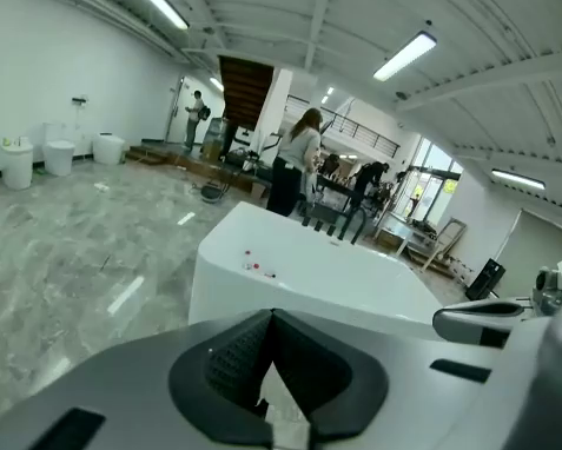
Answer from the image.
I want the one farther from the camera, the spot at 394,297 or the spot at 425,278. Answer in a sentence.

The more distant is the spot at 425,278.

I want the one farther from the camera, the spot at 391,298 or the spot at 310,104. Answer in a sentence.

The more distant is the spot at 310,104.

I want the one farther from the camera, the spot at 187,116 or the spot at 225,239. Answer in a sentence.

The more distant is the spot at 187,116.

